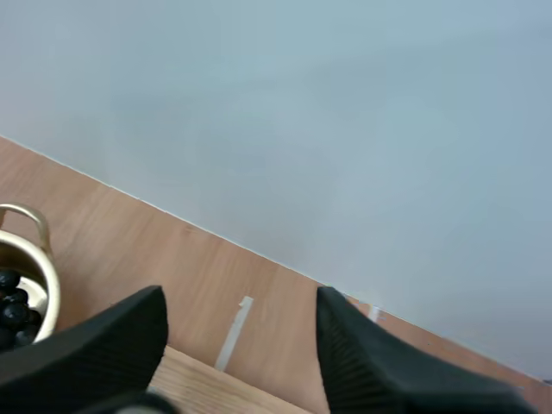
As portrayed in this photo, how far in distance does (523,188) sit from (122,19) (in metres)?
0.291

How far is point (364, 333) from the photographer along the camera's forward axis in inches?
3.35

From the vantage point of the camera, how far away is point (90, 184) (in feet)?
1.466

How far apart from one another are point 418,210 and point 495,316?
19.2 cm

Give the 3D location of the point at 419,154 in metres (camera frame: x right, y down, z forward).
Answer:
(0.096, -0.038, 0.227)

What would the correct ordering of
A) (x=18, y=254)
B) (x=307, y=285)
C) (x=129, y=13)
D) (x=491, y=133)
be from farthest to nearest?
1. (x=307, y=285)
2. (x=18, y=254)
3. (x=129, y=13)
4. (x=491, y=133)

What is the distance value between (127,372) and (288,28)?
7.22 inches

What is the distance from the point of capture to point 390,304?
433 mm

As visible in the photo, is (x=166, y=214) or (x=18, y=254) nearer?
(x=18, y=254)

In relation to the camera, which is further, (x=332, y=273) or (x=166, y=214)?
(x=166, y=214)

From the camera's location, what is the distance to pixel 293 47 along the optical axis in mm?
197

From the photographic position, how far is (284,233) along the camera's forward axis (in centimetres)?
38.1

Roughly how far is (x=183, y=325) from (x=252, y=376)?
0.324 feet

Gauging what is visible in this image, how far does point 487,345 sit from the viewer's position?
0.427 meters

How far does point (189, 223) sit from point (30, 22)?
0.868ft

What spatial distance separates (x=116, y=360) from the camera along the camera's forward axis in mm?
90

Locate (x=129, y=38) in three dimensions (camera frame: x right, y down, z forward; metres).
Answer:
(-0.105, -0.122, 0.235)

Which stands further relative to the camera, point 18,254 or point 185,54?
point 18,254

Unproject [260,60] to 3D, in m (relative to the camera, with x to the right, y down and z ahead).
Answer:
(-0.011, -0.095, 0.212)

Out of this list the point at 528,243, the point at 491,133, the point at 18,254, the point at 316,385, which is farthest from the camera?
the point at 316,385

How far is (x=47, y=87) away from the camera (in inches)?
12.57

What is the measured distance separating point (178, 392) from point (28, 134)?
361 mm

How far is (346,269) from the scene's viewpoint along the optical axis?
0.400 m
